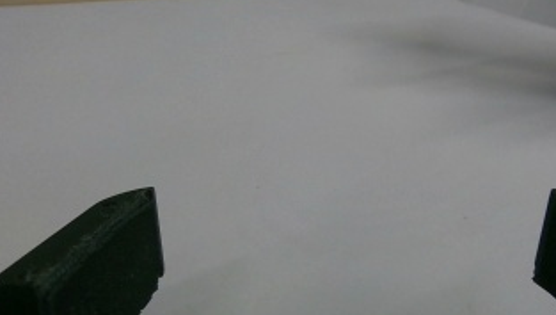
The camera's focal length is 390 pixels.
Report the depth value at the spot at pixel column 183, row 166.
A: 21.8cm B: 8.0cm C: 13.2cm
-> A
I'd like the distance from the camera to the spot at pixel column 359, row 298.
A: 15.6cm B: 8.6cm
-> A
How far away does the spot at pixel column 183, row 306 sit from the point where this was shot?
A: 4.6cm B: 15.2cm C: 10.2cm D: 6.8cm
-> B
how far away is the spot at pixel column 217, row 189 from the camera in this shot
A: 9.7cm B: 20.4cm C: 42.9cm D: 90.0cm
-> B
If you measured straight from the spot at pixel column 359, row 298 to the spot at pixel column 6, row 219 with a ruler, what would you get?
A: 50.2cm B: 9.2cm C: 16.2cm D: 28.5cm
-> C
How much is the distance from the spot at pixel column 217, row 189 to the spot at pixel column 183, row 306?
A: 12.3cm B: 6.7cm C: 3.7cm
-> B
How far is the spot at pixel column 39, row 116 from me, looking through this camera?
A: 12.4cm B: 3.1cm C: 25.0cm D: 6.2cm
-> C
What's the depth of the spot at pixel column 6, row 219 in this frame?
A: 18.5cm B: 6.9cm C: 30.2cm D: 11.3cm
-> A
